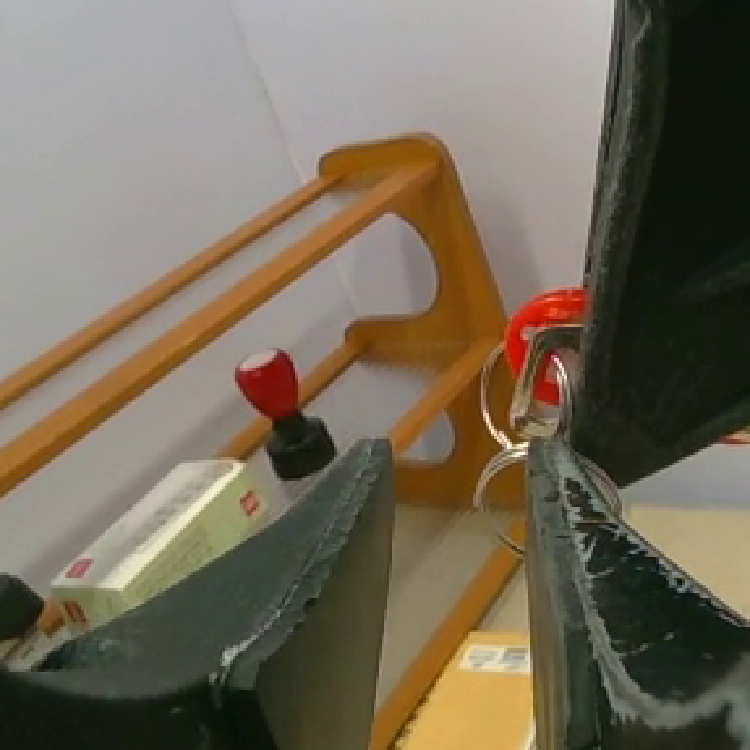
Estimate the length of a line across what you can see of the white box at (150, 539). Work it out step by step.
Actual size: about 12.2 cm
Opposite edges: (55, 599), (255, 475)
Apparent size = sqrt((255 - 55)^2 + (599 - 475)^2) = 235 px
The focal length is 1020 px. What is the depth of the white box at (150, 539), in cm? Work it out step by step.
Depth = focal length * actual size / apparent size = 1020 * 12.2 / 235 = 53.0 cm
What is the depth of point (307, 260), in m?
0.56
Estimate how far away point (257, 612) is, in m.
0.08
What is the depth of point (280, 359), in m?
0.61
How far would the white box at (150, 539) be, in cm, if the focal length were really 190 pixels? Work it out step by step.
Depth = focal length * actual size / apparent size = 190 * 12.2 / 235 = 9.9 cm
